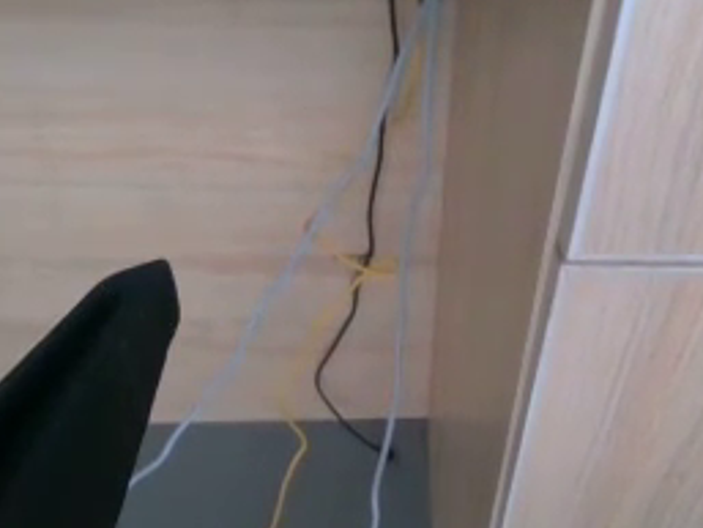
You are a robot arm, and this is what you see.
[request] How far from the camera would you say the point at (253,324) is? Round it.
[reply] 1.11 m
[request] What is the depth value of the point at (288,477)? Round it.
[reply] 1.18 m
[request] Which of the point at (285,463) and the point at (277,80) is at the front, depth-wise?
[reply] the point at (277,80)
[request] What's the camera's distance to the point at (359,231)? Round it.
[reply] 0.99 m
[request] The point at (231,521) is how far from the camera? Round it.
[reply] 1.15 m
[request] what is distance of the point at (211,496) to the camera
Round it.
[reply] 1.17 m
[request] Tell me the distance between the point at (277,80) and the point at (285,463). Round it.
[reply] 0.55 m
